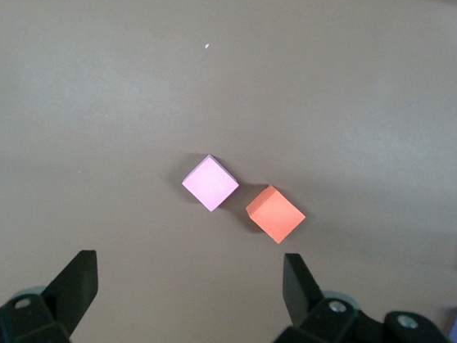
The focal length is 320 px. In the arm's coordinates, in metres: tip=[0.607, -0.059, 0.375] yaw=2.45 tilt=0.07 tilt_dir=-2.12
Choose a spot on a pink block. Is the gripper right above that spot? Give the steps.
Pink block: at (209, 182)
Where the gripper would land: (206, 188)
Error right in the picture ≈ 0.004 m
Error up in the picture ≈ 0.007 m
Picture right, in the arm's axes = (cos(yaw), sin(yaw)) = (cos(2.45), sin(2.45)) = (-0.770, 0.638)
Picture up, in the arm's axes = (-sin(yaw), cos(yaw)) = (-0.638, -0.770)
Move = error right · picture right + error up · picture up = 0.004 · (-0.770, 0.638) + 0.007 · (-0.638, -0.770) = (-0.008, -0.003) m
Goal = tip + move = (0.607, -0.059) + (-0.008, -0.003) = (0.599, -0.062) m
Length of the move = √((-0.008)² + (-0.003)²) = 0.009 m
Lined up (within 0.02 m)? 0.009 < 0.02, so yes
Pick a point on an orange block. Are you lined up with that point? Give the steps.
Orange block: at (270, 209)
Where the gripper would land: (206, 188)
Error right in the picture ≈ 0.097 m
Error up in the picture ≈ -0.036 m
Picture right, in the arm's axes = (cos(yaw), sin(yaw)) = (cos(2.45), sin(2.45)) = (-0.770, 0.638)
Picture up, in the arm's axes = (-sin(yaw), cos(yaw)) = (-0.638, -0.770)
Move = error right · picture right + error up · picture up = 0.097 · (-0.770, 0.638) + (-0.036) · (-0.638, -0.770) = (-0.052, 0.090) m
Goal = tip + move = (0.607, -0.059) + (-0.052, 0.090) = (0.555, 0.031) m
Length of the move = √((-0.052)² + 0.090²) = 0.104 m
Lined up (within 0.02 m)? 0.104 ≥ 0.02, so no
